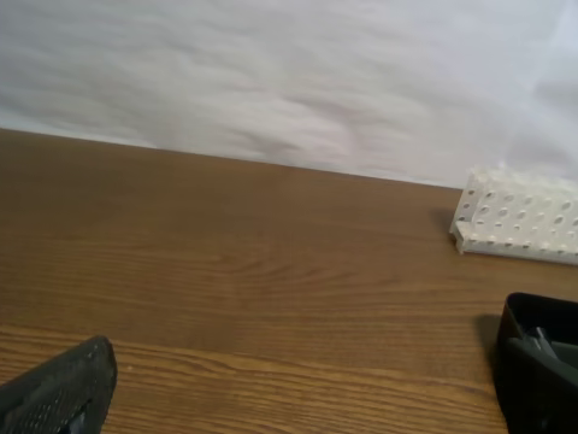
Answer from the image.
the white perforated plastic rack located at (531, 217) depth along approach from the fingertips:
35 centimeters
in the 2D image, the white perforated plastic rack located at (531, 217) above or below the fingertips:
above
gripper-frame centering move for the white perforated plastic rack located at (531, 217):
24 centimeters right / 13 centimeters down
